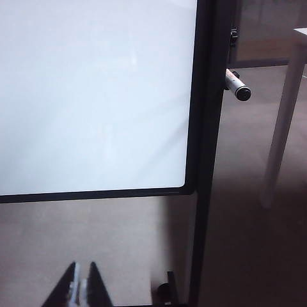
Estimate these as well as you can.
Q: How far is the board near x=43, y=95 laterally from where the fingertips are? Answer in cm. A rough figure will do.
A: left 9 cm
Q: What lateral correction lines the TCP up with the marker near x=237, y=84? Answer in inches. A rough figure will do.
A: right 6 in
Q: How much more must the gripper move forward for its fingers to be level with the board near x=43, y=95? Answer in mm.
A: 307 mm
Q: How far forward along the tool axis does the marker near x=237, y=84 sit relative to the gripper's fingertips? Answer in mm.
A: 280 mm
